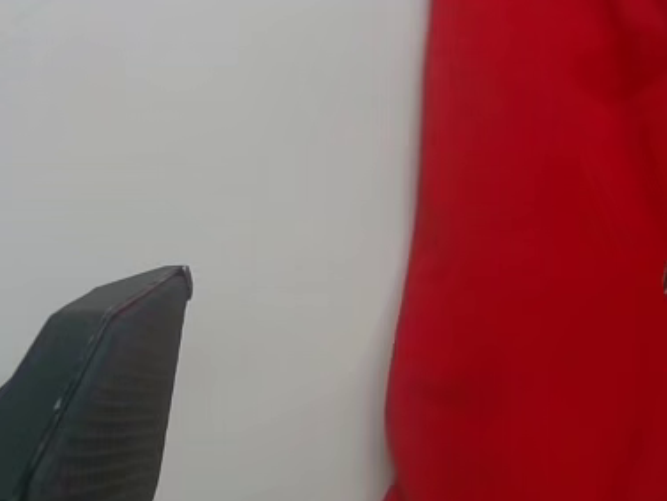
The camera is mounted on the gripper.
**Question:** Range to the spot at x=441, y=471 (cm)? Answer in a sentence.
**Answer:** The camera is 15.7 cm from the spot at x=441, y=471.

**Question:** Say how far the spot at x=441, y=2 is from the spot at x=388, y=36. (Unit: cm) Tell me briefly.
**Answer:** About 4.0 cm.

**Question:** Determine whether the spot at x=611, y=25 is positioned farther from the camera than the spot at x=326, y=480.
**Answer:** Yes.

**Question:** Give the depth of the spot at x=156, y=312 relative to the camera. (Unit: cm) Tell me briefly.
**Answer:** 8.6 cm.

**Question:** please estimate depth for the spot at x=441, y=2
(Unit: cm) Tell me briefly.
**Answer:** 31.1 cm from the camera.

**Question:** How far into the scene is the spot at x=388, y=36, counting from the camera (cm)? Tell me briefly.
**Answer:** About 29.1 cm.

